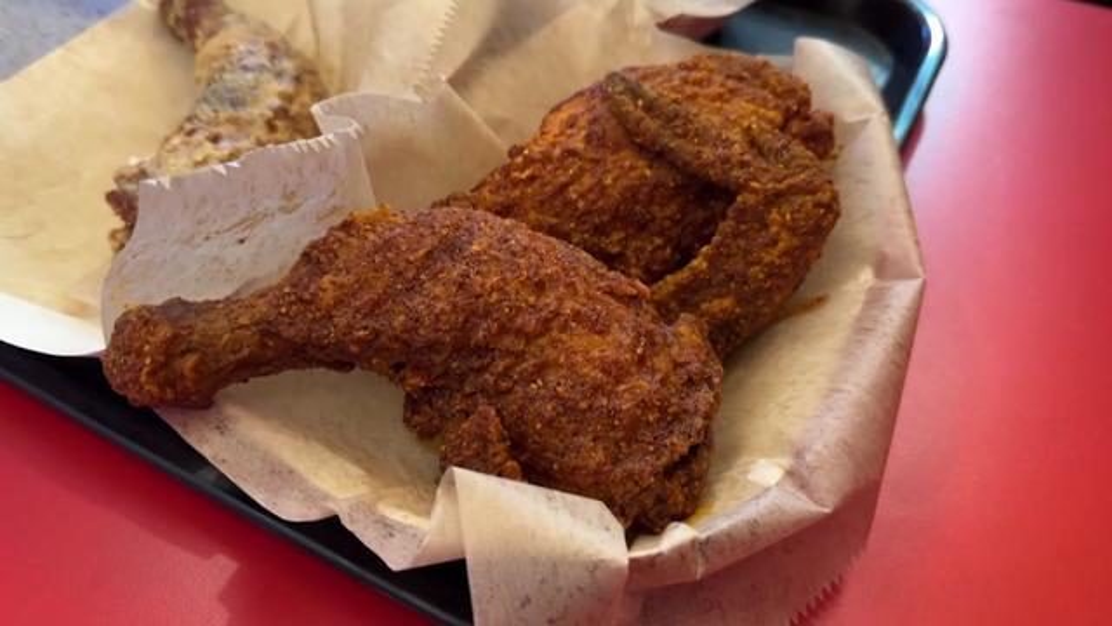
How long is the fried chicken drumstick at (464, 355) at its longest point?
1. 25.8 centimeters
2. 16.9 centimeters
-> 2
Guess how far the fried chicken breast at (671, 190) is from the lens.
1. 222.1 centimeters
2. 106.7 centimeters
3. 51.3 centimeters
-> 3
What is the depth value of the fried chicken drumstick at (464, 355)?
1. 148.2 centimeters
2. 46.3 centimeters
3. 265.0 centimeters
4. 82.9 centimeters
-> 2
